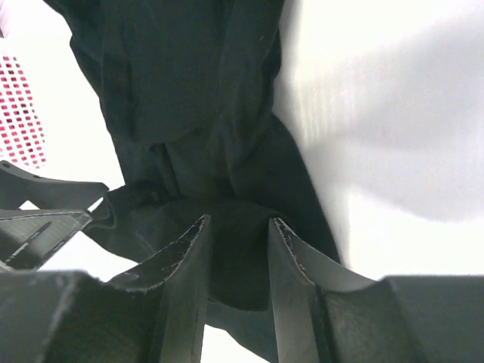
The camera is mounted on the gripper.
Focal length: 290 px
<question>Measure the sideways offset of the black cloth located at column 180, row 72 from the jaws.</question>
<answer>Something like 4.2cm to the left.</answer>
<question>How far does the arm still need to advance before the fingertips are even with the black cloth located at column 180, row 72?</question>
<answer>Something like 11.0cm.</answer>
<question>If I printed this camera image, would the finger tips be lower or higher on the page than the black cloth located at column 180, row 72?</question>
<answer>In the camera image, the finger tips appear lower than the black cloth located at column 180, row 72.</answer>
